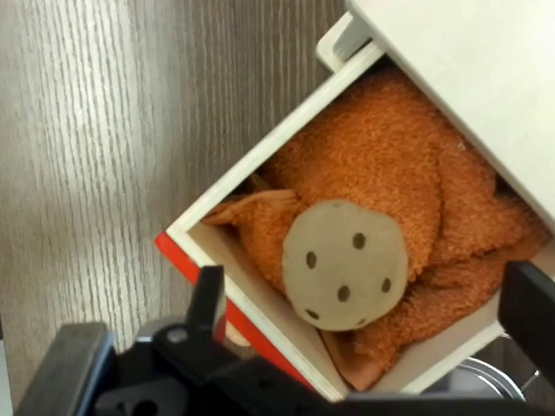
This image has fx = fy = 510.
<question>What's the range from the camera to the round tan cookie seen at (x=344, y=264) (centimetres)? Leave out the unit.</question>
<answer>20.0</answer>
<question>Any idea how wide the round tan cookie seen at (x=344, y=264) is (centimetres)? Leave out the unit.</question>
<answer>5.1</answer>
